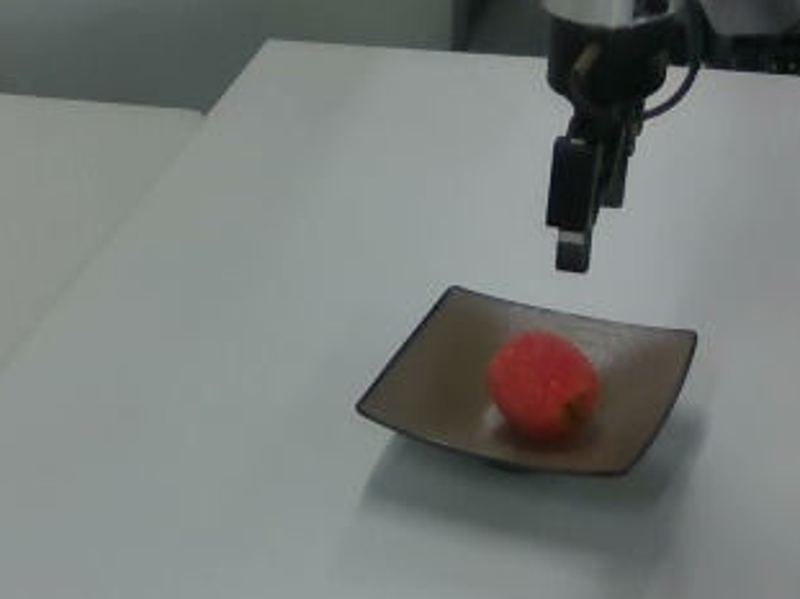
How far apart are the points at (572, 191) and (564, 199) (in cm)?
3.1
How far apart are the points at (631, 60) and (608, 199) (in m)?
0.160
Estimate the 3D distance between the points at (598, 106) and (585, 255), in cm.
10.3
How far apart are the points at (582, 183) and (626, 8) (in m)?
0.109
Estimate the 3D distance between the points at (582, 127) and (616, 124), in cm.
3.0
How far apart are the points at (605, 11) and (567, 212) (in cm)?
12.9
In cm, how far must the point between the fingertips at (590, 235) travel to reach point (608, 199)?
4.4
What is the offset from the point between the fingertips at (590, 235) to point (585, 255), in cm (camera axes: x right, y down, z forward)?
-1.5, 2.0, -4.5
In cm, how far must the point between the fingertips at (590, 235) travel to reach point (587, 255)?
5.2
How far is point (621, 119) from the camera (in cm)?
103.7
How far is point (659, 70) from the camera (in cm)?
98.9
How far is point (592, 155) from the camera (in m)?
0.979
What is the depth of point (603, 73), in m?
0.978
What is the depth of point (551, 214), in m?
1.010
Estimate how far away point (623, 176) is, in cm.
110.0
